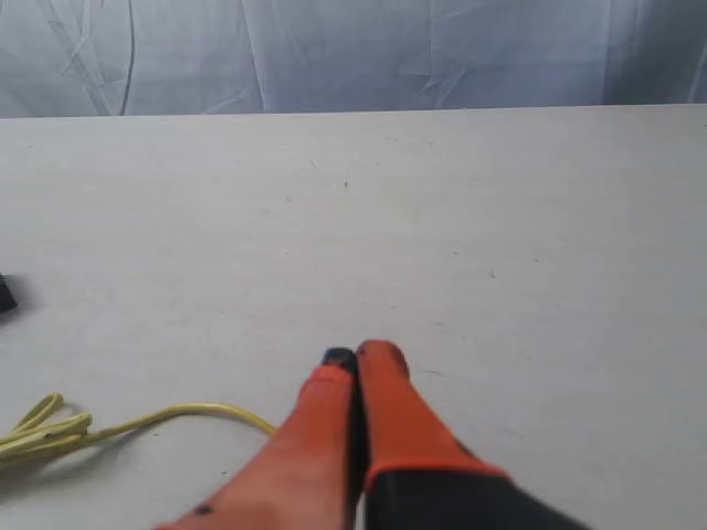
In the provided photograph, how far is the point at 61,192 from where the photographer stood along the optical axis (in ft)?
1.870

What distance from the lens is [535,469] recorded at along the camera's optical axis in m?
0.282

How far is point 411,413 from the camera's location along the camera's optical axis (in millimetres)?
86

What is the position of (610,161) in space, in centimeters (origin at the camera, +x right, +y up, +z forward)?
(25.2, 7.9, 53.6)

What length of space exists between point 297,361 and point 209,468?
0.276 ft

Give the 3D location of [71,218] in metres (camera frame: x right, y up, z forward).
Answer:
(-0.268, 0.023, 0.524)

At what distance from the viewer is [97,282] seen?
0.434 metres

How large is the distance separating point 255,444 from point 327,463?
250 mm

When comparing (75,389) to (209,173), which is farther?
(209,173)

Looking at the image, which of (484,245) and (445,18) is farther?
(445,18)

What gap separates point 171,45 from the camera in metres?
0.825

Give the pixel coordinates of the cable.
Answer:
(166,413)

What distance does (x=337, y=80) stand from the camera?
2.634 feet

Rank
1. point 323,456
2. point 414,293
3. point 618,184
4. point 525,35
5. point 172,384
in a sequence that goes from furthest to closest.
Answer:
point 525,35
point 618,184
point 414,293
point 172,384
point 323,456

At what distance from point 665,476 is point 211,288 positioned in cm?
31.2

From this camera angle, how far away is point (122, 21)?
81.6cm

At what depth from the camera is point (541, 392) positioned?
0.320 m

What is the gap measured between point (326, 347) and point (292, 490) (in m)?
0.297
